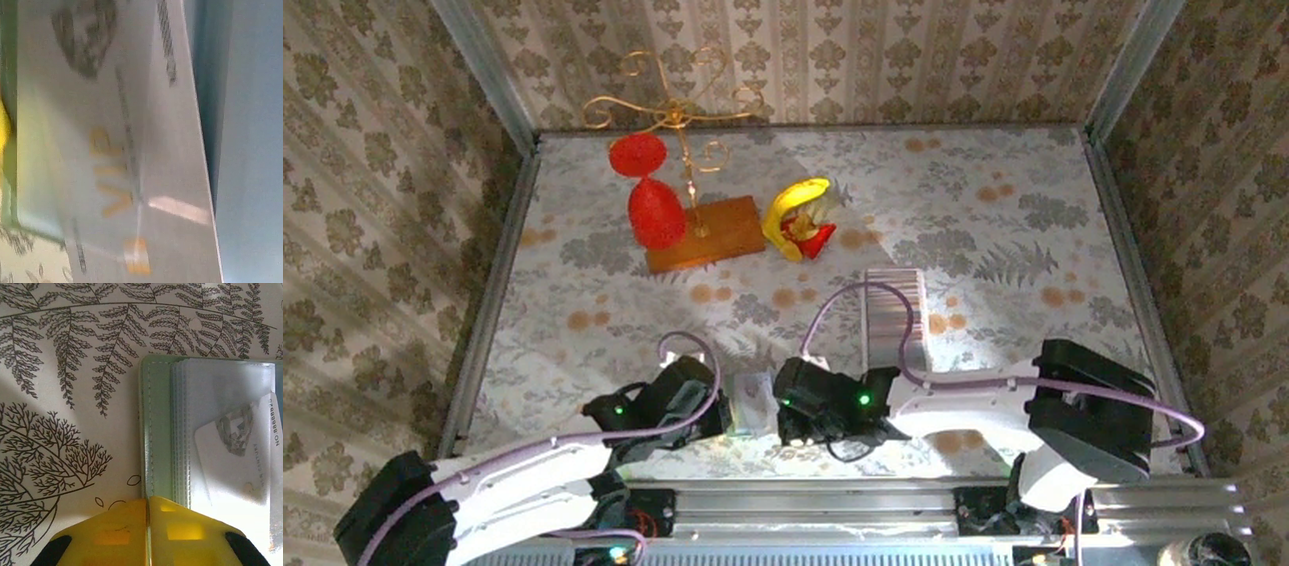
Measured from the camera, the VIP card at (136, 138) is 10.9 centimetres away.
The z-distance from the camera to pixel (154, 276) is 11.2 centimetres.
The VIP card at (136, 138) lies at a distance from pixel (48, 217) of about 4.9 centimetres.
From pixel (120, 126) to pixel (213, 116) it is 2.8 centimetres.
Looking through the camera, pixel (213, 116) is about 9.7 centimetres away.
